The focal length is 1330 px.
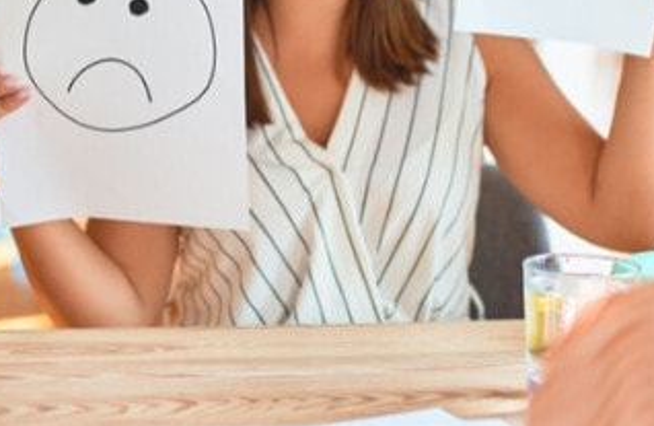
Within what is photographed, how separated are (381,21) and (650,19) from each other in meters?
0.47

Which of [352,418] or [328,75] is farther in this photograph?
[328,75]

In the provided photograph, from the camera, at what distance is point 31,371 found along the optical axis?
41.2 inches

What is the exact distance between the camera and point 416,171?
1.54m

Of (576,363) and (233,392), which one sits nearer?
(576,363)

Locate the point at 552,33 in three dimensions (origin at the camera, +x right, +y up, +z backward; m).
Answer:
(0.20, 0.16, -1.16)

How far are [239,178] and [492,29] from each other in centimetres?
26

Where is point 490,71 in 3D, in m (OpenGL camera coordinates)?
(0.20, 0.17, -1.62)

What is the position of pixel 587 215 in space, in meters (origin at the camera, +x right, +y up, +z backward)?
(0.30, 0.00, -1.51)

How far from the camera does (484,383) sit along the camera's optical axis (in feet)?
3.34

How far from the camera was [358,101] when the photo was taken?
154 cm

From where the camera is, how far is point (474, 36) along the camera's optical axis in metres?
1.61

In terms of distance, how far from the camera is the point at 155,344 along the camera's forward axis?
1.11 metres

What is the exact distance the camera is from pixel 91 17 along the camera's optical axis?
1139 millimetres

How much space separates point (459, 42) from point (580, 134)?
187 mm

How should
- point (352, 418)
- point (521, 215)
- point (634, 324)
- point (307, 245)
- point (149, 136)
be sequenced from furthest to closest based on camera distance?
1. point (521, 215)
2. point (307, 245)
3. point (149, 136)
4. point (352, 418)
5. point (634, 324)

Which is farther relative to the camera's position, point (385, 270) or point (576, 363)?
point (385, 270)

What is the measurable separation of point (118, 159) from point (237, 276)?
350 mm

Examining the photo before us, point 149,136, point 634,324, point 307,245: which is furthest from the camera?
point 307,245

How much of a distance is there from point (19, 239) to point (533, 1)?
0.60 meters

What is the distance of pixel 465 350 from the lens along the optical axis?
1.10 metres

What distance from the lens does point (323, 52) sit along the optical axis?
5.24ft

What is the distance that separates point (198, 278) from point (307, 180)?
19 cm
